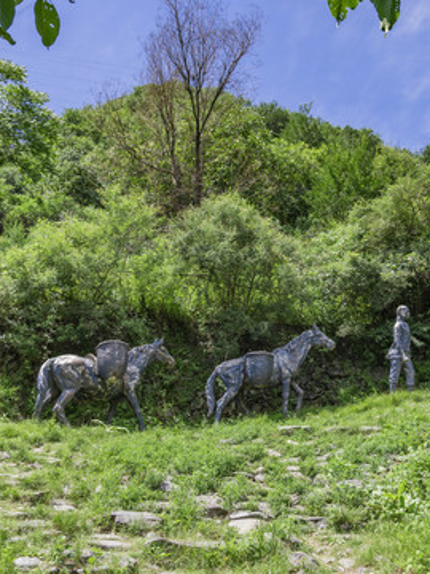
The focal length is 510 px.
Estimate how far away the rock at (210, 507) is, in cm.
490.6
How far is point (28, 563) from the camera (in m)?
3.604
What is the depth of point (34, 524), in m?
4.293
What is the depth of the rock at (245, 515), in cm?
476.2
